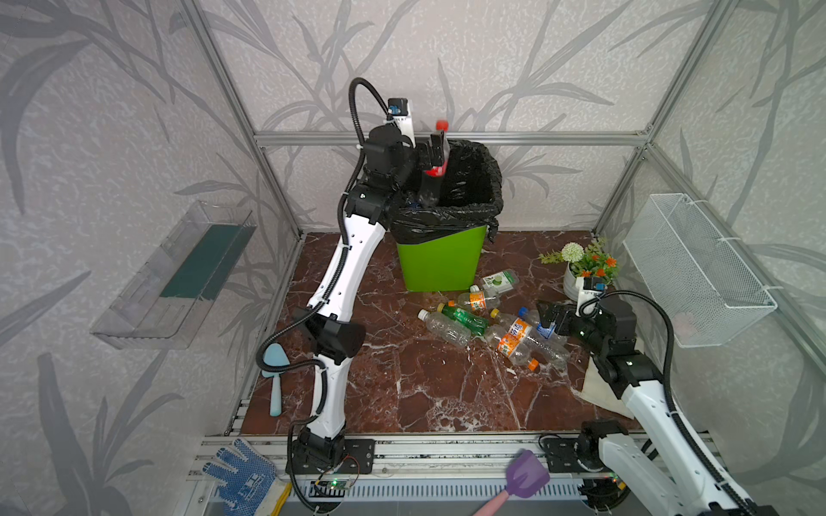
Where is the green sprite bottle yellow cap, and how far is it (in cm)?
(477, 324), 91.5 cm
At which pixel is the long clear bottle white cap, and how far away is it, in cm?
(439, 323), 91.9 cm
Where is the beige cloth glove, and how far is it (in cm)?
(594, 385), 85.3 cm
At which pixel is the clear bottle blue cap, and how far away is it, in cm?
(534, 334), 91.8 cm
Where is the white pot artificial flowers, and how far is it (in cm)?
(591, 262), 95.7 cm
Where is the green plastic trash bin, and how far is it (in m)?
(450, 267), 0.997 m
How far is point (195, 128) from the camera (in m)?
0.763
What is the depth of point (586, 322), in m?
0.687
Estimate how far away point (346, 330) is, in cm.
52.8
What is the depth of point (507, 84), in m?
0.880
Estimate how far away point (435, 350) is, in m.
0.929
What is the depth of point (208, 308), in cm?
63.7
